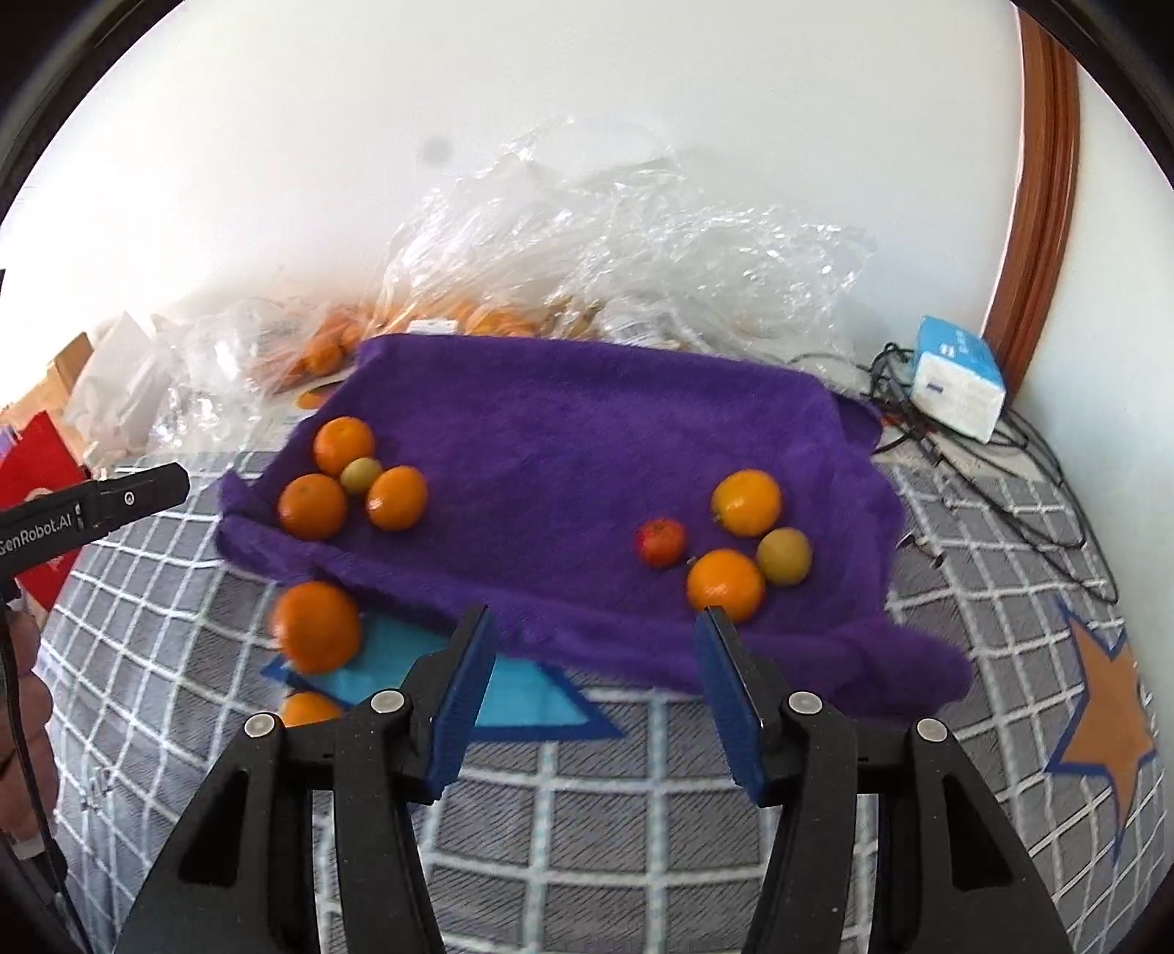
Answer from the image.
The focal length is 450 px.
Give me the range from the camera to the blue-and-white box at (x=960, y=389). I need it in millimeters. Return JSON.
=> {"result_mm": 284}
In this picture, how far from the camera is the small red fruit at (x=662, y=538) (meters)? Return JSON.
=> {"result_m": 0.207}
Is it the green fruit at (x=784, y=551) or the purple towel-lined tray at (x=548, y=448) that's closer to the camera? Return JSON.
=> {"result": "green fruit"}
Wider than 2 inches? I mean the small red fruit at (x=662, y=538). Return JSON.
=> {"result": false}
